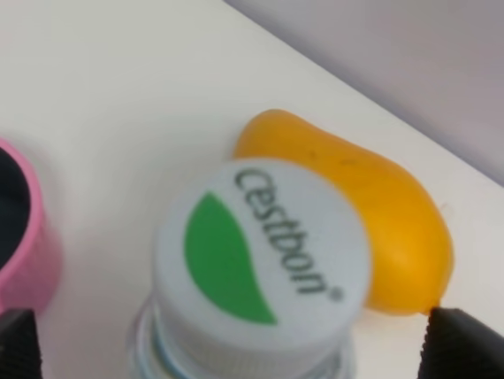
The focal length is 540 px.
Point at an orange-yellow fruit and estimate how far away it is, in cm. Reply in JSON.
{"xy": [380, 222], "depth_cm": 23.2}
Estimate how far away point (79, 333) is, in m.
0.256
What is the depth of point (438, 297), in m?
0.236
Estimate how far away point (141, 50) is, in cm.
35.2
